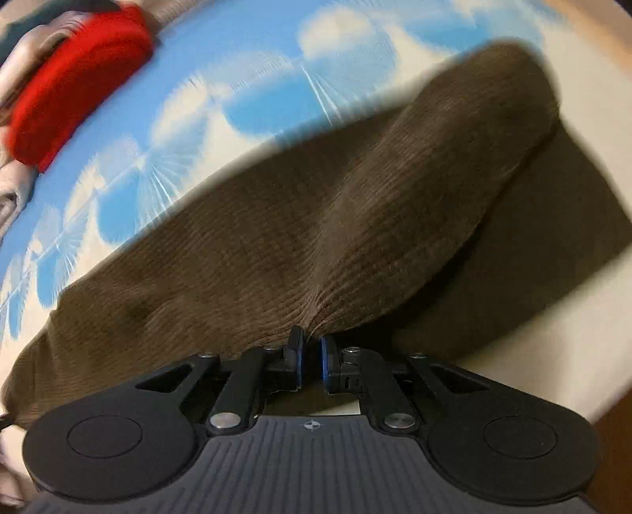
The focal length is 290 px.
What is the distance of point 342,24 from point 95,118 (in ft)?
2.506

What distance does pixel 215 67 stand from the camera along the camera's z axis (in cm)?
45.9

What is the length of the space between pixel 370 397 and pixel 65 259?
2.124ft

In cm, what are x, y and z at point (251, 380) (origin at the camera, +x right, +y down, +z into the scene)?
(-1.7, 3.2, 7.7)

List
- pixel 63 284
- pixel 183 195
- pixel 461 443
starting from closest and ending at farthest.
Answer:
pixel 461 443 < pixel 183 195 < pixel 63 284

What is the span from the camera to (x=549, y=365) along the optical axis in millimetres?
178

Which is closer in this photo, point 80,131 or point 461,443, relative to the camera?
point 461,443

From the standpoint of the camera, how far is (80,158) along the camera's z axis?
1.868 ft

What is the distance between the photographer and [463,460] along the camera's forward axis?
0.137 ft

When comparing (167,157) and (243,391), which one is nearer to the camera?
(243,391)

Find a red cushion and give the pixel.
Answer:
[79, 79]

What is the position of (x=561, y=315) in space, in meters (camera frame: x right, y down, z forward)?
(0.215, 0.041, 0.184)

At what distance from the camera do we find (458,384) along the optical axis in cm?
7.4

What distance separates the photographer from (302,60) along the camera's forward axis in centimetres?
37.8

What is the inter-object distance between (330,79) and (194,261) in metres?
0.306

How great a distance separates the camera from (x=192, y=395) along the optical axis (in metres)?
0.068

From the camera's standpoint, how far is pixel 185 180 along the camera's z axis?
0.369 metres

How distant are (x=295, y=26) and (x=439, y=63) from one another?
30.7cm
